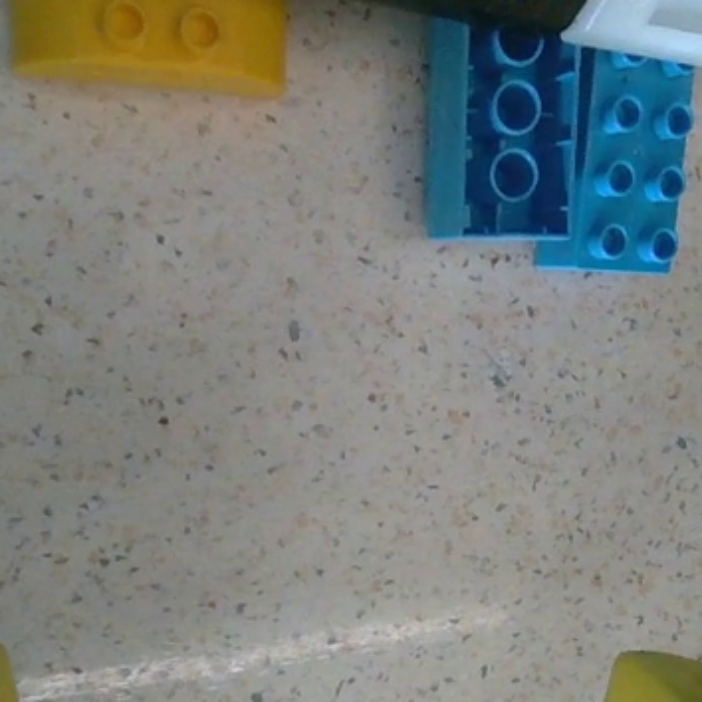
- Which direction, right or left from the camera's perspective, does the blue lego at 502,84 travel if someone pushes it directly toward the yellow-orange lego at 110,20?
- Left.
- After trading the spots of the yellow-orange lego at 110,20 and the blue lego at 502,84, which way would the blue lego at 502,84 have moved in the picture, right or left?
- Left.
